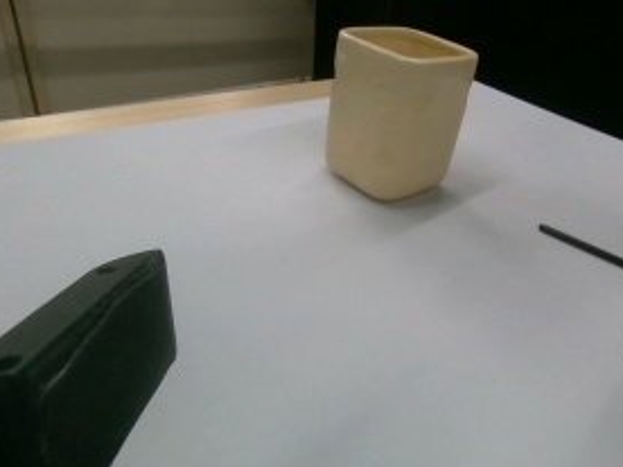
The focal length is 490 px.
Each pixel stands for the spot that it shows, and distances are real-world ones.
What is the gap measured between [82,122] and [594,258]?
0.460 meters

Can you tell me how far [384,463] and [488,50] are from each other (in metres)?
1.181

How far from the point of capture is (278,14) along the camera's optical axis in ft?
5.630

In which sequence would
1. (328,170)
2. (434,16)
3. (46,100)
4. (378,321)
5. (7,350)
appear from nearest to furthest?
(7,350) → (378,321) → (328,170) → (434,16) → (46,100)

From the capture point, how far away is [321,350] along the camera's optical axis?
24.5 cm

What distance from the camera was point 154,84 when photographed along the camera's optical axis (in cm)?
157.2

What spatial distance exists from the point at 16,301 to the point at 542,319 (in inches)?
11.19

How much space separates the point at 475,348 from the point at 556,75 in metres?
0.964

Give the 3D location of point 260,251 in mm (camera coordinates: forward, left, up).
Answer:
(309, 31, -11)

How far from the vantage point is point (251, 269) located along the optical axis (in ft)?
0.961

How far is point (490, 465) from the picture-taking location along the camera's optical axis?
199mm

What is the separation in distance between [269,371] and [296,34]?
5.782 feet

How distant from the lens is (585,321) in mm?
281

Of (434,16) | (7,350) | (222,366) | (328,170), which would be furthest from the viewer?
(434,16)

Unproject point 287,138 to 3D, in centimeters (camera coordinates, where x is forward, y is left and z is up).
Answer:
(45.4, 2.0, 8.7)

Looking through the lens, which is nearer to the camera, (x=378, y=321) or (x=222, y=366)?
(x=222, y=366)

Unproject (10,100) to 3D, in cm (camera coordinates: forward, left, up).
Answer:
(135.2, 78.2, 34.8)

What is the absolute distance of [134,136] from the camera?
0.422 meters

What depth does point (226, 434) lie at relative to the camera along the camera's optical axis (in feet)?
0.669

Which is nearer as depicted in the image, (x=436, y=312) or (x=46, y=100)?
(x=436, y=312)

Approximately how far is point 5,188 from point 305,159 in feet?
0.704

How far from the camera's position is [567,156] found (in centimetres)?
49.3

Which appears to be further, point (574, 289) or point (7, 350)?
point (574, 289)
